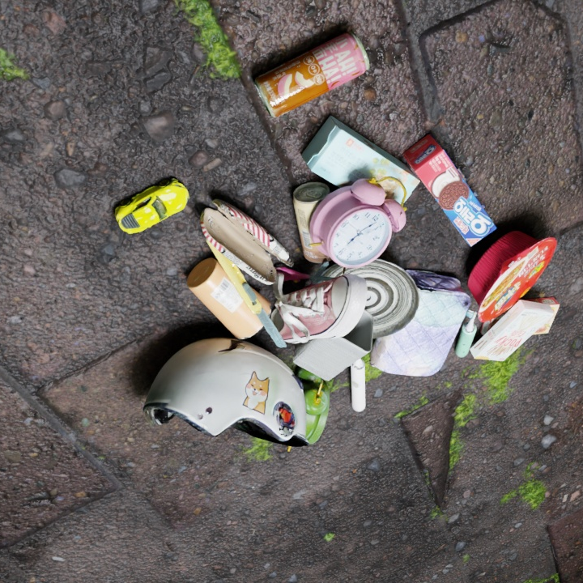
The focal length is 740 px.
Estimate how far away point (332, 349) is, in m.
1.197
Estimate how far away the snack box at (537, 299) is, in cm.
146.6
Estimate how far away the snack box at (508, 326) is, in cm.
142.3
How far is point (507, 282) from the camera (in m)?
1.273
